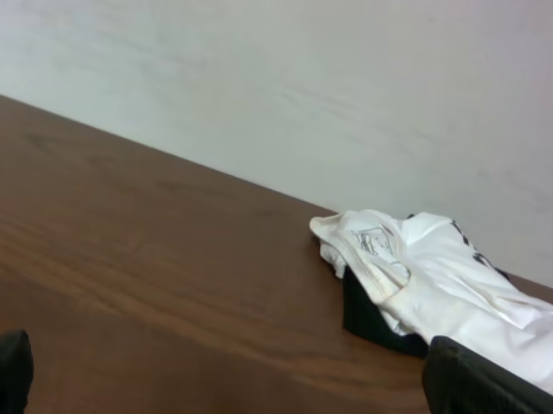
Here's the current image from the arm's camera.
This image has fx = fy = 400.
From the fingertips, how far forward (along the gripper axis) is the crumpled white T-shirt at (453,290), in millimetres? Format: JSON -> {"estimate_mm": 261}
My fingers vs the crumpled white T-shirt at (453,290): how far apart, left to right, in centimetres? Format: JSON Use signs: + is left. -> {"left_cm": -22.3}
